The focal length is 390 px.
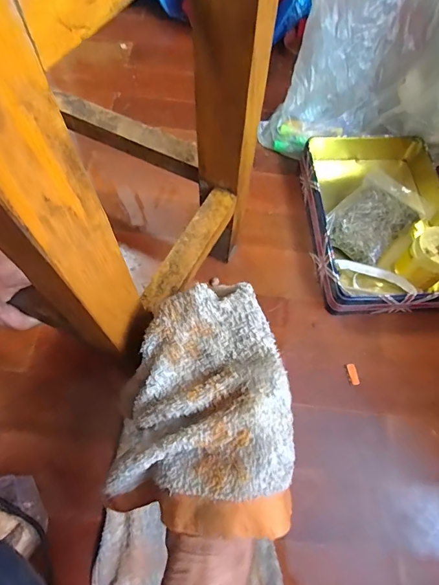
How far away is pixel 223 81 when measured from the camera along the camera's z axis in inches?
11.41

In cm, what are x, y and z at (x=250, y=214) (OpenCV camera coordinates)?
(4.7, -11.8, 58.6)

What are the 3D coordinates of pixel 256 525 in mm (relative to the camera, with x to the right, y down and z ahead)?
(21, 133, 221)

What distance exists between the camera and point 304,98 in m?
0.618

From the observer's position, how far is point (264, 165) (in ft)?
2.117

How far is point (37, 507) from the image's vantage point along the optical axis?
39.9 cm

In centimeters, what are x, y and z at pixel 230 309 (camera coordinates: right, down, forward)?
(0.7, 1.0, 24.1)

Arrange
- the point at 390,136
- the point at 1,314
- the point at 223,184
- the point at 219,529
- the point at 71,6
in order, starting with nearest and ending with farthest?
the point at 71,6
the point at 219,529
the point at 1,314
the point at 223,184
the point at 390,136

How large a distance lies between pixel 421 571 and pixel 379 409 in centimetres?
17.1

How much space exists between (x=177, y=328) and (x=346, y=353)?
0.336 m

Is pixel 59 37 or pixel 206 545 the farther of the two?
pixel 206 545

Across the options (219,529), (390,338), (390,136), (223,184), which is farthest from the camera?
(390,136)

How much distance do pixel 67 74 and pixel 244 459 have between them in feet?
2.413

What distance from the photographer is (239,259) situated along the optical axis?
55.5 centimetres

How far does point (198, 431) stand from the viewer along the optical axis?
231 millimetres

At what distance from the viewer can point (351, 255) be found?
1.796ft

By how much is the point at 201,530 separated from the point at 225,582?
0.109 ft

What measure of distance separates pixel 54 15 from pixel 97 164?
21.22 inches

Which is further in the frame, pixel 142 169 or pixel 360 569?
pixel 142 169

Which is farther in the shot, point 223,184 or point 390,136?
point 390,136

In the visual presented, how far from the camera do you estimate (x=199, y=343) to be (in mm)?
245

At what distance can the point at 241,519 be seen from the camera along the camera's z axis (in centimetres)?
22.3

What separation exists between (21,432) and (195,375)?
31.6 cm
